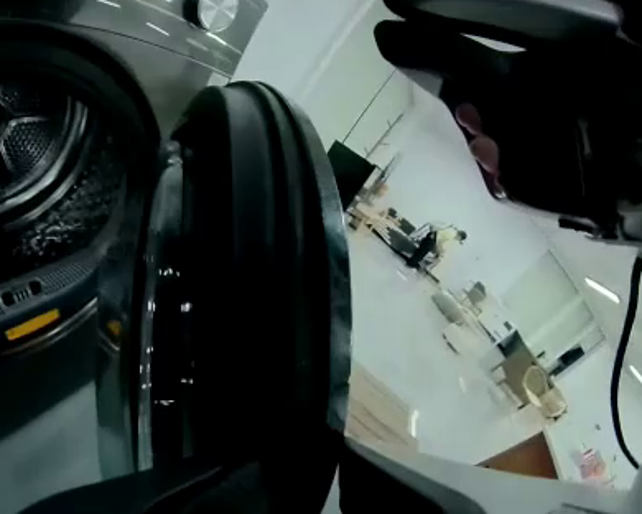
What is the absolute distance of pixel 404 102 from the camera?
4093mm

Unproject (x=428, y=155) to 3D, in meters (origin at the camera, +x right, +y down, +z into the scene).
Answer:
(2.151, -2.117, 4.910)

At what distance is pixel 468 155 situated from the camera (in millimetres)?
4603

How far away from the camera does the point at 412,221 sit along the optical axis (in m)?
5.132

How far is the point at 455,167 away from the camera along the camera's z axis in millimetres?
4737

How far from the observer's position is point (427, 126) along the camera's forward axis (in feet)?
15.907

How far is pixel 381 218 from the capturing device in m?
4.930

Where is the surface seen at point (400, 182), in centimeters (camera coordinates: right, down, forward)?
(164.9, -160.4, 520.7)

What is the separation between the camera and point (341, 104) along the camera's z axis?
2536 millimetres

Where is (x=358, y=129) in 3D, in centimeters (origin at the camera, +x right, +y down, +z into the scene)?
(50.5, -177.1, 340.0)

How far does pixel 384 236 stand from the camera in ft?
16.413

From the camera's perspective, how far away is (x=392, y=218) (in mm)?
5206
